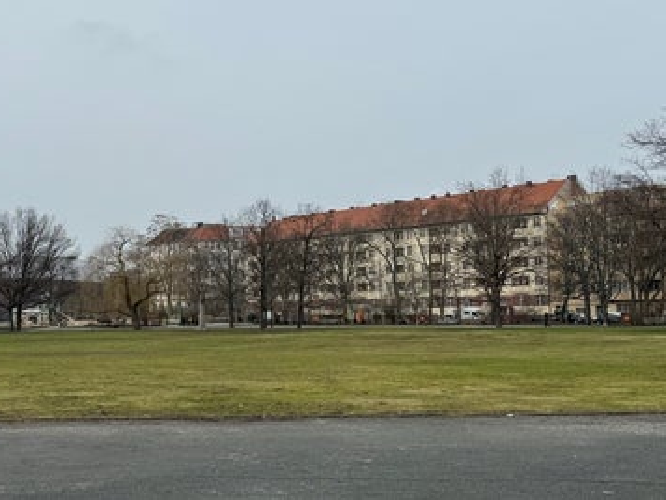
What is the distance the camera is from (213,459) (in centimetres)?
1091

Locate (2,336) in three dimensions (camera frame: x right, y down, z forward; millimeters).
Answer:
(-25650, 6776, 75737)

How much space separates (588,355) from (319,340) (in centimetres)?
2459

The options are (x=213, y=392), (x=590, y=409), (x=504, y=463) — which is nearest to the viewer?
(x=504, y=463)

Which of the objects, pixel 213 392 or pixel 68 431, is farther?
pixel 213 392

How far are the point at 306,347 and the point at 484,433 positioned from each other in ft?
117

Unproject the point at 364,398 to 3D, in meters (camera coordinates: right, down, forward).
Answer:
(0.57, 2.76, 18.84)

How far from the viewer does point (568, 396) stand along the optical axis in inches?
763

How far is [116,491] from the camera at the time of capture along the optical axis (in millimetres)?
8848

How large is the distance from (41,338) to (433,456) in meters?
61.8

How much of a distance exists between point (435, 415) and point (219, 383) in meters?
7.78

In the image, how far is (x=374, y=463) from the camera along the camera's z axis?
1074 centimetres

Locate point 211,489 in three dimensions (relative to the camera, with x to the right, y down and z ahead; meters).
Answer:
(-1.10, 2.17, 9.01)

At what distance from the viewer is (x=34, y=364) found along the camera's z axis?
3143cm

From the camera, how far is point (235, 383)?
22711 millimetres

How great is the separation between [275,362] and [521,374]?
32.4 ft

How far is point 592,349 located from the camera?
4278 centimetres

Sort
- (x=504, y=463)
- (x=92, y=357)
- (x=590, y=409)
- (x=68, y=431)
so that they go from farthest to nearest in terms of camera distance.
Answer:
1. (x=92, y=357)
2. (x=590, y=409)
3. (x=68, y=431)
4. (x=504, y=463)

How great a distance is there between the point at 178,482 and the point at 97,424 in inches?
220

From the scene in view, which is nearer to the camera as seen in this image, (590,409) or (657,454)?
(657,454)

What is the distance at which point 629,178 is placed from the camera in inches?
3006

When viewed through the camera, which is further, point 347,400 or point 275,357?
point 275,357

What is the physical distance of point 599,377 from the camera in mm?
24654
